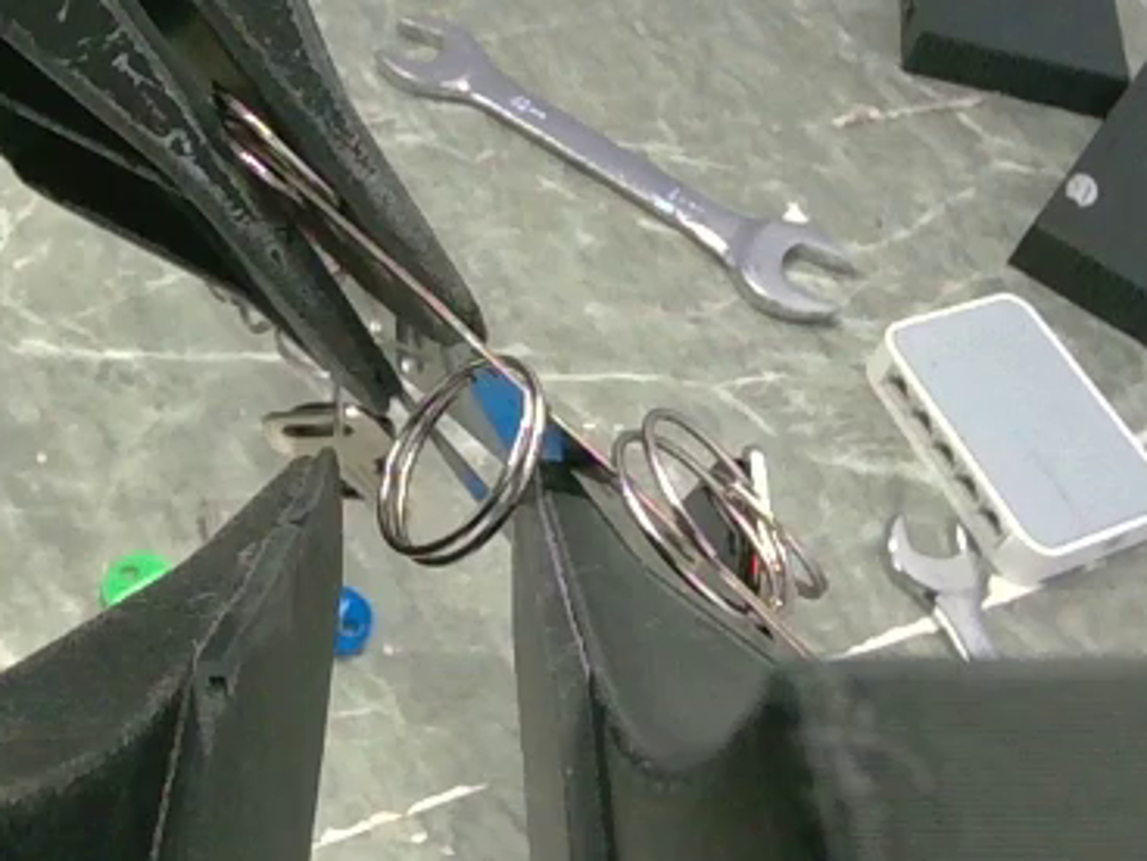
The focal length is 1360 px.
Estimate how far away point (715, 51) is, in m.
0.628
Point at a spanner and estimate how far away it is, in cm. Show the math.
Pixel: (453, 73)
Opposite edges: (401, 50), (783, 267)
Span in pixels = √((783 − 401)² + (267 − 50)²) = 439 px
Physical span ≈ 19.0 cm
Depth = focal length × physical span ÷ span in pixels = 1360 × 19.0 ÷ 439 = 58.9 cm
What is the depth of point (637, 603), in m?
0.098
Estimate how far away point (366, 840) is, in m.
0.385
